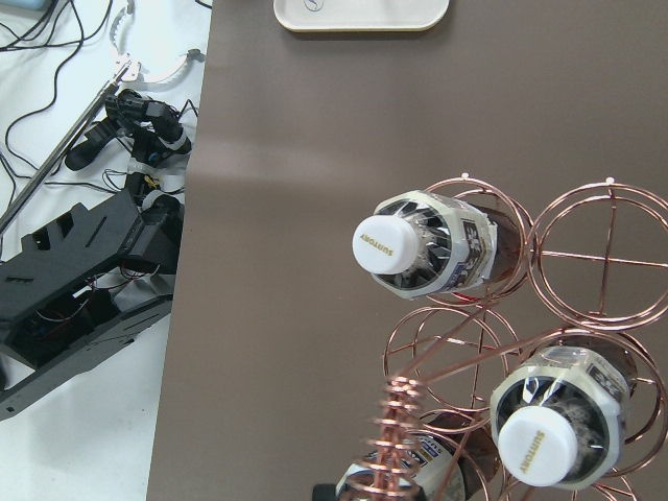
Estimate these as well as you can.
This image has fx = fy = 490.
[request] Of point column 221, row 183 and point column 154, row 385, which lies nearer to the camera?
A. point column 154, row 385
B. point column 221, row 183
[reply] B. point column 221, row 183
[request] How far apart, point to point, are point column 291, row 461 and point column 154, row 385?
A. 28.9 cm
B. 47.6 cm
C. 17.6 cm
[reply] A. 28.9 cm
[request] Quick one: depth of point column 462, row 72?
A. 100.6 cm
B. 58.0 cm
[reply] B. 58.0 cm
